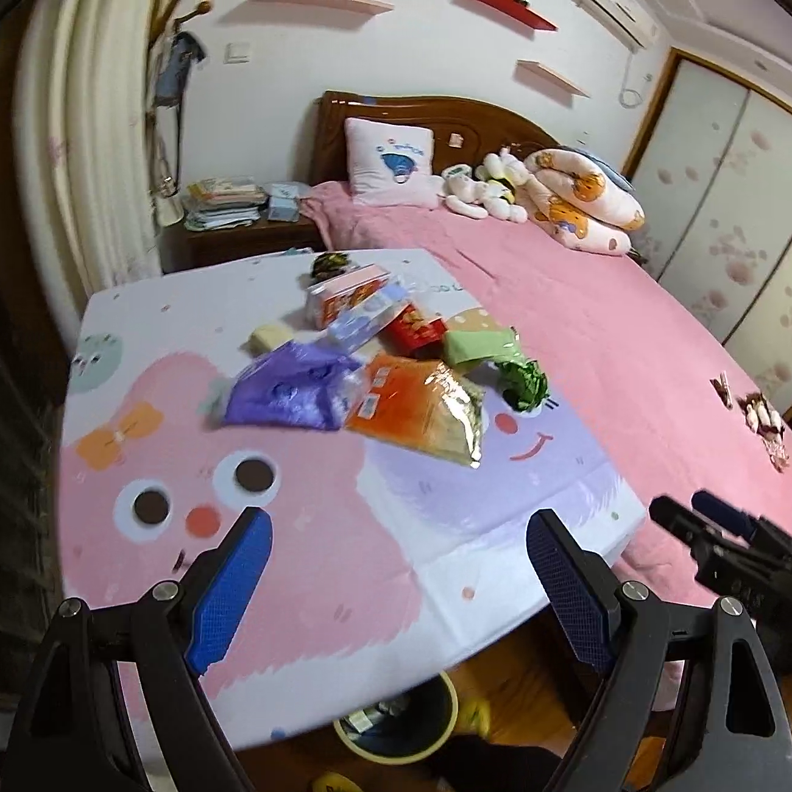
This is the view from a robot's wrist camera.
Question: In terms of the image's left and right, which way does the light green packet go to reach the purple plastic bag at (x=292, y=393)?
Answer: left

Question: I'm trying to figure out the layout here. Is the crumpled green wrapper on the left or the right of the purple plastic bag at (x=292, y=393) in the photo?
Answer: right

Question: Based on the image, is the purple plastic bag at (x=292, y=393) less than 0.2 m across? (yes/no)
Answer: yes

